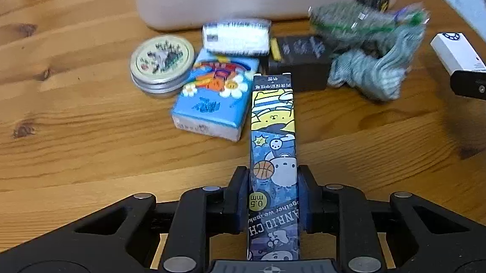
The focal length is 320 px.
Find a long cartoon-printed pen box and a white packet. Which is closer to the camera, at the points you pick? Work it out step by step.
Long cartoon-printed pen box: at (273, 134), depth ≈ 16.1 cm
White packet: at (238, 35), depth ≈ 21.7 cm
Compare the depths: 16.1 < 21.7
Closer: long cartoon-printed pen box
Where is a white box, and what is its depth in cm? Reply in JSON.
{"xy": [459, 52], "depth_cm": 21.9}
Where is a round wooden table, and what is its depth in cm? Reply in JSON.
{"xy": [42, 75], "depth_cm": 24.1}
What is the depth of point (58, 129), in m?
0.21
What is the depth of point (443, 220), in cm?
7.8
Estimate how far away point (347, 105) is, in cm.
23.9
